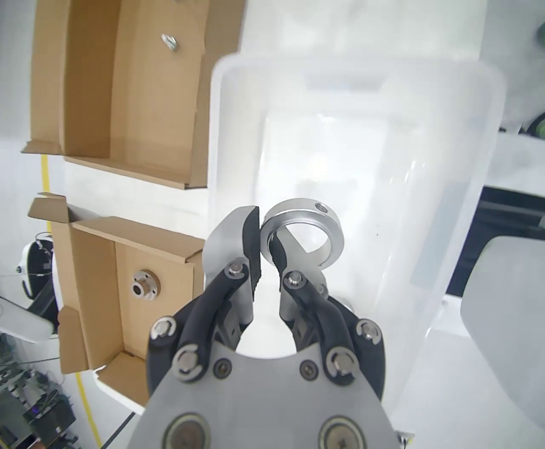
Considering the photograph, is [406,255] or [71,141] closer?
[406,255]

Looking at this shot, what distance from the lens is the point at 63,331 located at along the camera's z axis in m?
0.449

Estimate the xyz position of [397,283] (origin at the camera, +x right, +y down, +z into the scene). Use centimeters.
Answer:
(15.8, 6.8, 23.8)

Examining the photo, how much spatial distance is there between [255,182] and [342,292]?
0.182 metres

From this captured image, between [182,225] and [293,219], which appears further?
[182,225]

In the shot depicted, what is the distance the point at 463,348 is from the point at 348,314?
30.1 cm

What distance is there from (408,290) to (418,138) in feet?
0.563

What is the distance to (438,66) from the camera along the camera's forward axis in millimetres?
119

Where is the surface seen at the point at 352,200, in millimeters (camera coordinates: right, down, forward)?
(101, -31, 235)

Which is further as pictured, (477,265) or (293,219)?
(477,265)

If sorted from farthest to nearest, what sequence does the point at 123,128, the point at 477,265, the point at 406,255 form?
1. the point at 123,128
2. the point at 477,265
3. the point at 406,255

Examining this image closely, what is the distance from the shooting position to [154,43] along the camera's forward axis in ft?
0.850

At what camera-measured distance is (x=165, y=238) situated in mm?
285

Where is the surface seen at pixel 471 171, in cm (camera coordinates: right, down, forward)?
(13.7, -3.7, 12.6)

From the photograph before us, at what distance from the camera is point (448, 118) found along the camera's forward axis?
0.184 m

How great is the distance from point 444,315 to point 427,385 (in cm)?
11.2

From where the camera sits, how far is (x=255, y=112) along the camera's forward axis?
25.0cm

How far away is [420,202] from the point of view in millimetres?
215

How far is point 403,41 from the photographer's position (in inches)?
7.60

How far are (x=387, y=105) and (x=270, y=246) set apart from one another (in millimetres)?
207

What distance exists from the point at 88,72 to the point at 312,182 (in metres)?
0.345

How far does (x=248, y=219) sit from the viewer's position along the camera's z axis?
11.3 centimetres

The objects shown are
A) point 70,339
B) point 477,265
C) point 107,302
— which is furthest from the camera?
point 70,339
